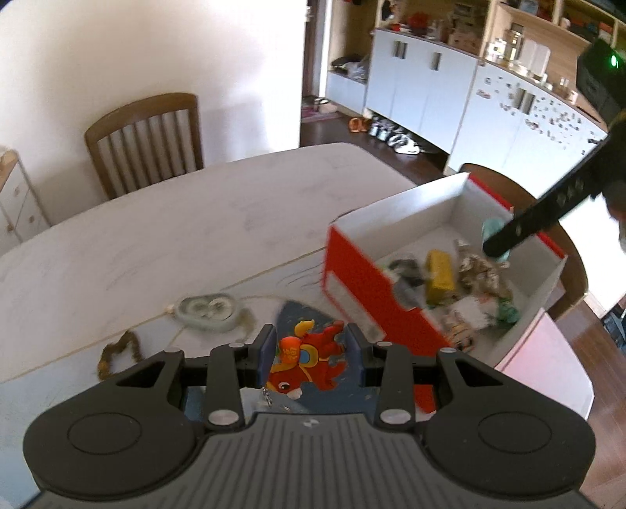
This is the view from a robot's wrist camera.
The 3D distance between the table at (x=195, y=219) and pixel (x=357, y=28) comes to 123.9 inches.
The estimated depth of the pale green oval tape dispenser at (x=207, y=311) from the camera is 13.1 inches.
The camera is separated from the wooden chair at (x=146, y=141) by 37.5 inches.
